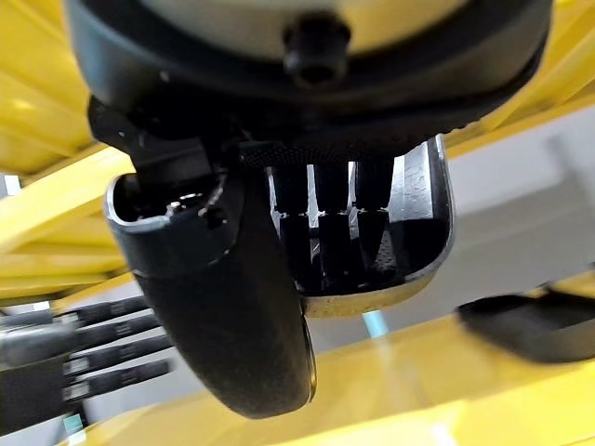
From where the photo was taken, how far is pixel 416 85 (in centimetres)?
5.2

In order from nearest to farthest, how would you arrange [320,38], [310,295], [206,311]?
[320,38]
[206,311]
[310,295]

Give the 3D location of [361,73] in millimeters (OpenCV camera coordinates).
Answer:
(12, -29, 51)

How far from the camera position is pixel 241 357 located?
75 mm

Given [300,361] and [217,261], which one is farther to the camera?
[300,361]

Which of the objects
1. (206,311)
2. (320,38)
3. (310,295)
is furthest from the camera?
(310,295)

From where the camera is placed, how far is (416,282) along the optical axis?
10.0cm

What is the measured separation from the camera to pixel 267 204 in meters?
0.074

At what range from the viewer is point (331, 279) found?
0.102 metres

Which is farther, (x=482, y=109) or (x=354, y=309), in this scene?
(x=354, y=309)

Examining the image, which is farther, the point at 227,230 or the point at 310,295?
the point at 310,295

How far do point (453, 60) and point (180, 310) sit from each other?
7.3 centimetres

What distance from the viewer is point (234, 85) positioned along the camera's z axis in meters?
0.050

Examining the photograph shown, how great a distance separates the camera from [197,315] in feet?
0.218

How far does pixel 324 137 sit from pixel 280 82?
0.015 m

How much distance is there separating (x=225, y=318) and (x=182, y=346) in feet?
0.050

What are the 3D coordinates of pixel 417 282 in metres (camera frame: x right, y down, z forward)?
(0.043, 0.018, 0.100)

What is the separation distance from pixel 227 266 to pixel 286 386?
0.048 meters

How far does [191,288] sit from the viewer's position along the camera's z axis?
2.46 inches

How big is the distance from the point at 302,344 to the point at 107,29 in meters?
0.085

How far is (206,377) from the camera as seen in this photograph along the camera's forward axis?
78 millimetres

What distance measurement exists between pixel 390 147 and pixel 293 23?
0.115ft

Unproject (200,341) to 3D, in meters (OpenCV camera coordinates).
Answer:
(-0.024, 0.027, 0.070)
